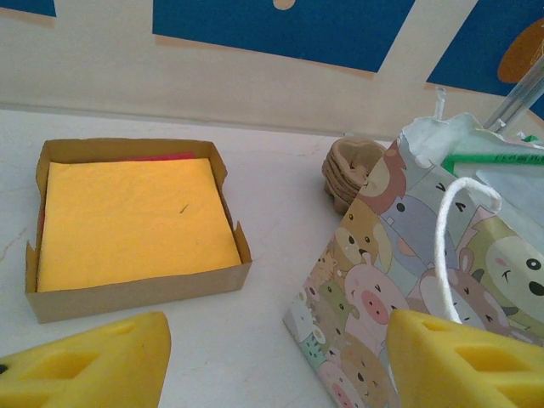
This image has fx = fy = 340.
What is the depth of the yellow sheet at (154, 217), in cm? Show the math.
Real span ≈ 20.2 cm
Edges: (44, 227), (223, 211)
Apparent span = √((223 - 44)² + (227 - 211)²) = 180 px
Distance from the camera = focal length × real span / apparent span = 340 × 20.2 / 180 = 38.2 cm
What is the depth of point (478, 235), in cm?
16.9
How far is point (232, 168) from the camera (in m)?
0.537
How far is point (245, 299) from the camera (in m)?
0.390
